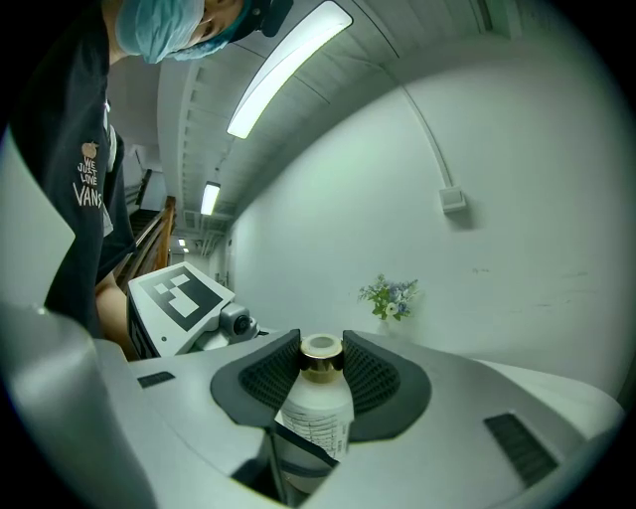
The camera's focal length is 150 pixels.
> Nearer to camera: the gold cap near (320,357), or the point at (264,138)?
That would be the gold cap near (320,357).
> How far from the gold cap near (320,357) is the point at (219,233)?
Roughly 15.6 ft in a straight line.
> The point at (270,178) or the point at (220,227): which one is farther away from the camera?
The point at (220,227) sits farther back.
> What is the distance between the camera and the point at (270,312)?
Looks like 4.9 ft.
